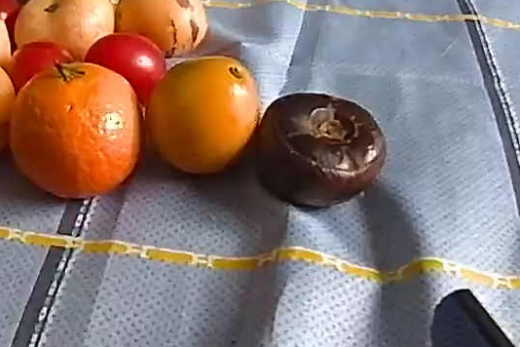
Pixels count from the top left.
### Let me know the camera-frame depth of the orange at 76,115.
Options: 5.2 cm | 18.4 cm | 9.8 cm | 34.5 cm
18.4 cm

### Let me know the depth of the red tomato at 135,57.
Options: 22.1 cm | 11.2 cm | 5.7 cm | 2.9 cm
22.1 cm

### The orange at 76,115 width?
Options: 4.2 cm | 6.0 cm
4.2 cm

